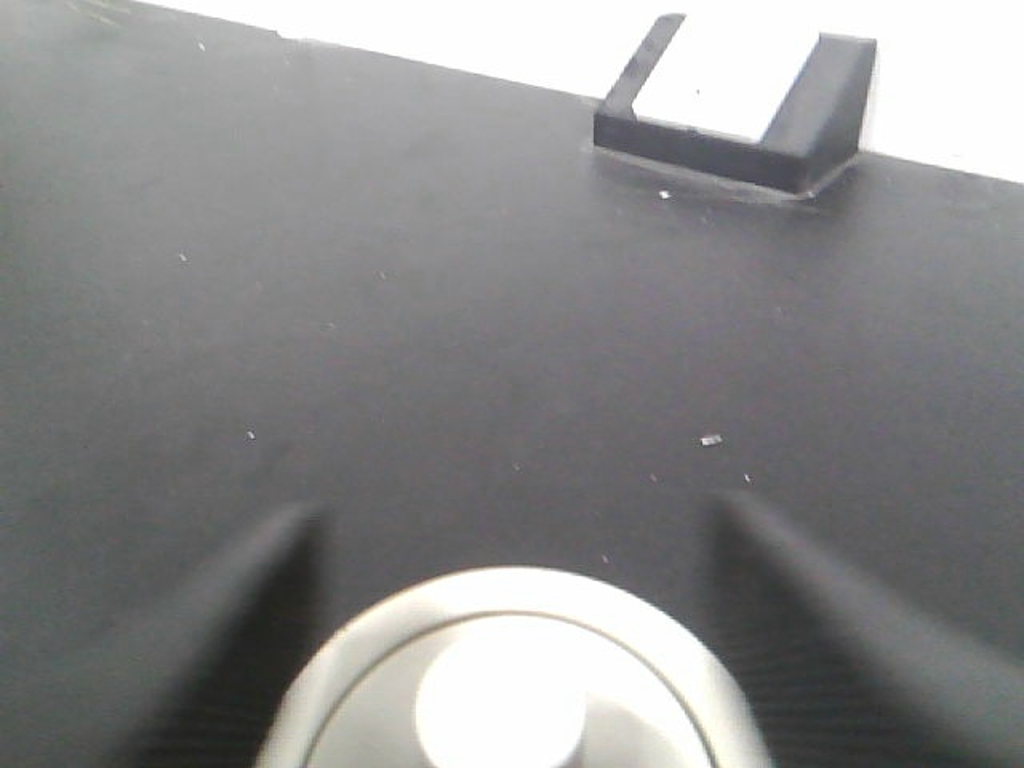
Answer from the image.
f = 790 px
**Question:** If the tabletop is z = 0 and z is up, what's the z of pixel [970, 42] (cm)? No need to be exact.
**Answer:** It's 7cm up.

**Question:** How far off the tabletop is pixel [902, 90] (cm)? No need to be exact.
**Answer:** It's 4cm up.

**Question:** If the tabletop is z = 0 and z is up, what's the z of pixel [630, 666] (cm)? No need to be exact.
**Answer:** Its height is 9cm.

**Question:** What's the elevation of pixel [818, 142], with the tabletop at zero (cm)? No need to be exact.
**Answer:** It's 3cm up.

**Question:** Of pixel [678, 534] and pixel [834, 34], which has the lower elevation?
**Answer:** Pixel [678, 534] is lower.

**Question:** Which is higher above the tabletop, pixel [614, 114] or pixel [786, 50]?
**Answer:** Pixel [786, 50] is higher.

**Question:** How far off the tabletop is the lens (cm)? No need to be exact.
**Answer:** The camera is at 20cm.

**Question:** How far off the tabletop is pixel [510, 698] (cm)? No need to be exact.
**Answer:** Its height is 10cm.

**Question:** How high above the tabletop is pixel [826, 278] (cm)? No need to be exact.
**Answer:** Its height is 0cm.

